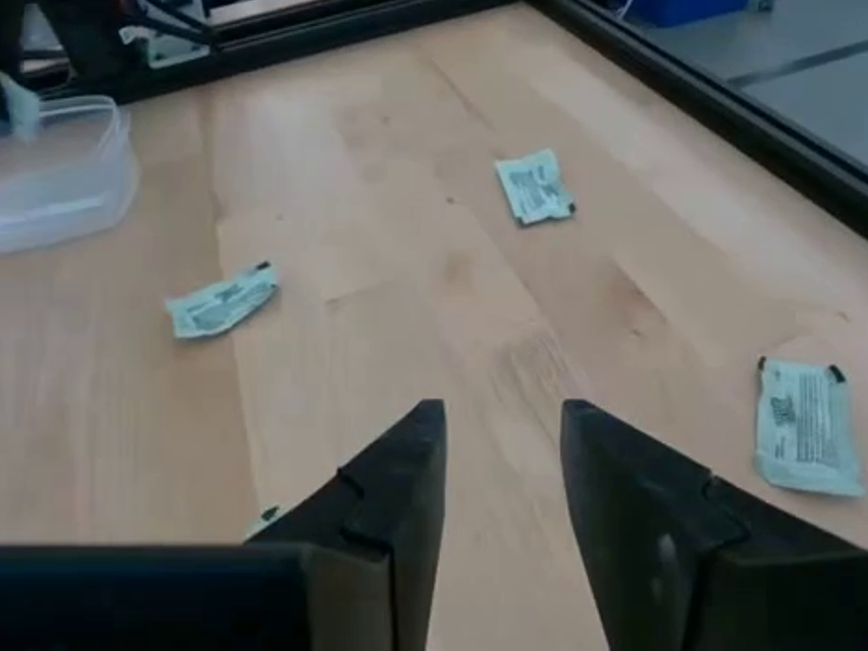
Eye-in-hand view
> Please estimate the fingertips' distance from the pale green rectangular paper sachet @ <807, 462>.
160 mm
